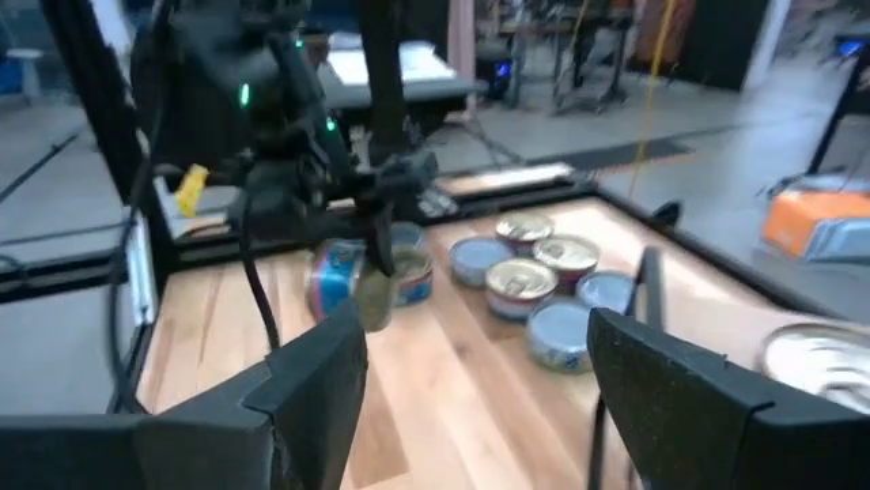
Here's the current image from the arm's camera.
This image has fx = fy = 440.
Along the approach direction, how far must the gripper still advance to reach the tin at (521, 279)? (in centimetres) 38.3 centimetres
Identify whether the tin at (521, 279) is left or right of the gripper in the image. Right
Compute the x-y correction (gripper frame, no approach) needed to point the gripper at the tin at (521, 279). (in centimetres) 8.2 centimetres to the right, 16.6 centimetres down
